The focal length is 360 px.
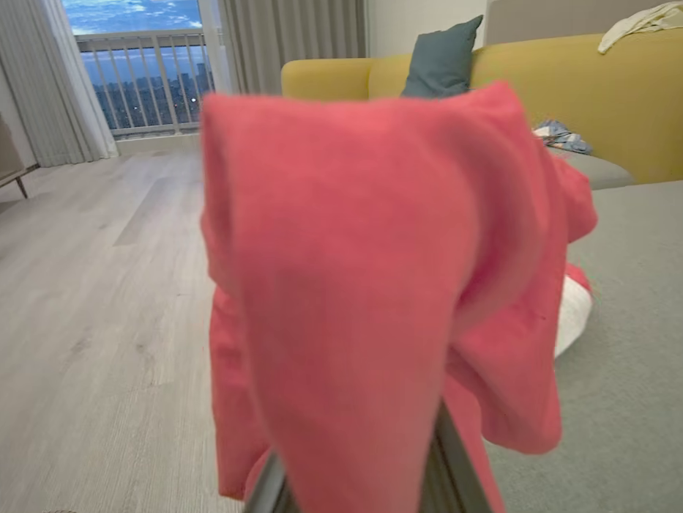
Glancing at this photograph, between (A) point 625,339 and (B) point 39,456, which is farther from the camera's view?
(B) point 39,456

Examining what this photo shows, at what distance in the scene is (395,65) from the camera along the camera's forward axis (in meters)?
2.340

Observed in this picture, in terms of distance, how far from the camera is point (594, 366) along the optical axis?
0.930 feet

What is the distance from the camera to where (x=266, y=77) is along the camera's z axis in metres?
3.613

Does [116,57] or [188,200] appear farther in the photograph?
[116,57]

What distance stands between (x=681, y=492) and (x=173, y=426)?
771mm

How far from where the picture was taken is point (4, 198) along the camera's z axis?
2.369 meters

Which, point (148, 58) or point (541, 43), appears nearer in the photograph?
point (541, 43)

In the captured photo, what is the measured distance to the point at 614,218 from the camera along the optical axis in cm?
54.2

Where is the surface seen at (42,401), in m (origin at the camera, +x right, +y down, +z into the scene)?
(-0.642, 0.312, 0.809)

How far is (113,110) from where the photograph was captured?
353.7 cm

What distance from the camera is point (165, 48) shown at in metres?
3.474

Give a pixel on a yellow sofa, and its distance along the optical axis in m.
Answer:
(632,89), 0.951 m

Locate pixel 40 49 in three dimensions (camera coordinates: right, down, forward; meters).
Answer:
(-2.388, -1.646, 2.969)

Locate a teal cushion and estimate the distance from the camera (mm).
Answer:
[441, 60], 1669 mm

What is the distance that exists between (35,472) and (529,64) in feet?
5.772

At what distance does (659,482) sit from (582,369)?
0.282 feet

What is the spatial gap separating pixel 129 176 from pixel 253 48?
1.769m

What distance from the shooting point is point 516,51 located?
4.487 feet
